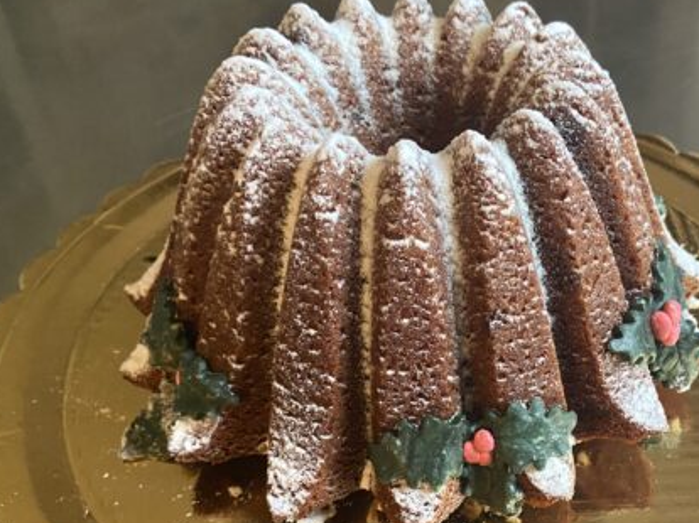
I'm wondering whether the marzipan holly leaf near (421,451) is less wide than 0.015 meters. Answer yes or no.
no
Give your best guess for how wide the bundt cake near (412,265) is.
I'd put it at 0.210 meters.
Compute the depth of the bundt cake near (412,265) in camera coordinates.
Somewhere near 0.535 meters.
Measure the straight-line distance from the bundt cake near (412,265) to the marzipan holly leaf near (421,451).
The distance is about 0.070 meters.
How far back from the lens is the marzipan holly leaf near (421,451)?
It's roughly 0.553 meters from the lens.
